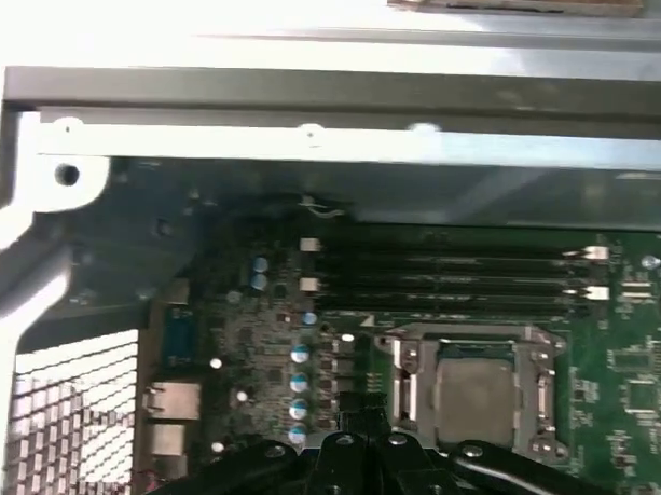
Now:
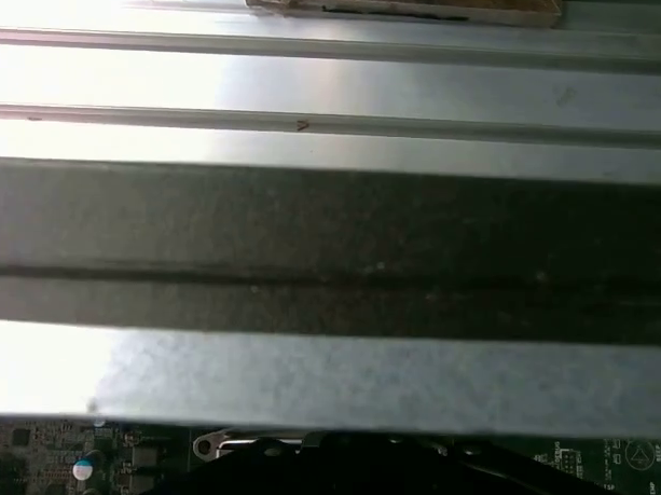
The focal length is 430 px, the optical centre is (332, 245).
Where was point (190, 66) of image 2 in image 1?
[341, 53]
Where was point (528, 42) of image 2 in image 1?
[612, 29]
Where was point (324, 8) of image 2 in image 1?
[447, 4]
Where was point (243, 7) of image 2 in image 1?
[381, 4]
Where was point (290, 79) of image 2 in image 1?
[422, 62]
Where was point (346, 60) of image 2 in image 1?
[466, 47]
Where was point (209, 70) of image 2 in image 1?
[357, 56]
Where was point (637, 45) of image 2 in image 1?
out of view
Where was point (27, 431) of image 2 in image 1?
[250, 331]
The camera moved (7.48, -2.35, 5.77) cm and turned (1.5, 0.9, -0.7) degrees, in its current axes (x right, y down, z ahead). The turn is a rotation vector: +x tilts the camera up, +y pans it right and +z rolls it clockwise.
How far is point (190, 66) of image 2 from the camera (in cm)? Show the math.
Match in image 1: (341, 53)
Lens distortion: small
With the camera's turn undone = (341, 53) rotated by (-1.5, -0.9, 0.7) degrees = (336, 66)
Shift in x = 336 - 190 = 146 px
Pixels from centre = 336 - 332 = 4 px
Depth = (focal length * move right - pixels from centre * move ahead) / shift = (430 * 7.48 - 4 * 5.77) / 146 = (3216.4 - 23.08) / 146 = 3193.32 / 146 = 21.9 cm
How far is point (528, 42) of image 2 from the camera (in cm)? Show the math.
Match in image 1: (612, 29)
Lens distortion: small
With the camera's turn undone = (612, 29) rotated by (-1.5, -0.9, 0.7) degrees = (602, 48)
Shift in x = 602 - 528 = 74 px
Pixels from centre = 602 - 332 = 270 px
Depth = (focal length * move right - pixels from centre * move ahead) / shift = (430 * 7.48 - 270 * 5.77) / 74 = (3216.4 - 1557.9) / 74 = 1658.5 / 74 = 22.4 cm
